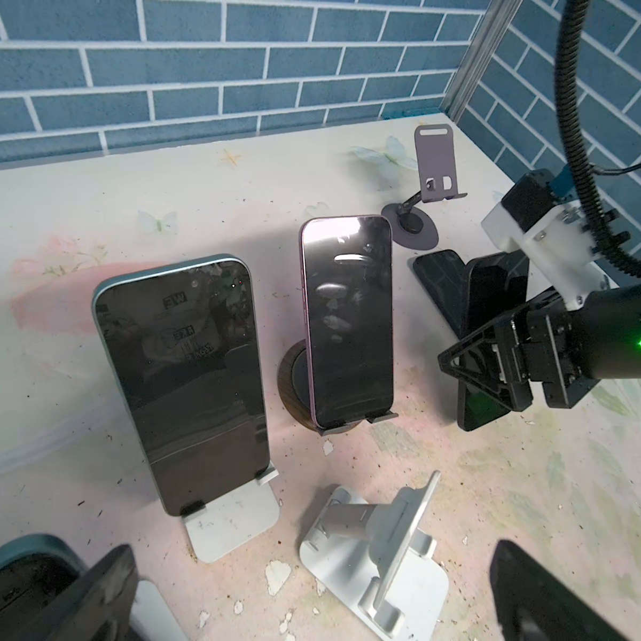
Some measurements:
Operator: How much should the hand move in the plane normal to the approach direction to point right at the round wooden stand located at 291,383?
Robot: Left 0.020 meters, down 0.090 meters.
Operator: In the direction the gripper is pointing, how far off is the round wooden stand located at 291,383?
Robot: 0.213 meters.
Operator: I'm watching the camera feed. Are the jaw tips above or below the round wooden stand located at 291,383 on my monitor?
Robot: Below.
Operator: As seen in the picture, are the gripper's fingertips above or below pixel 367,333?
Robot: Below.
